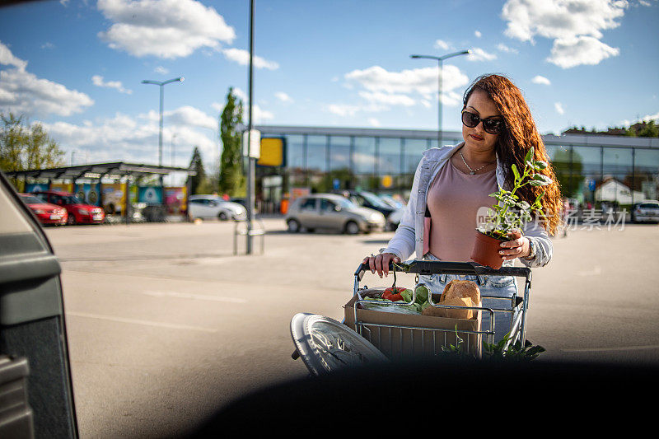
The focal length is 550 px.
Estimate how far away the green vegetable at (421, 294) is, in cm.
170.3
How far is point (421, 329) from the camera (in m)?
1.577
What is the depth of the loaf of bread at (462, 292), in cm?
165.7
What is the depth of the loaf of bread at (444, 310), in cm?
157.4
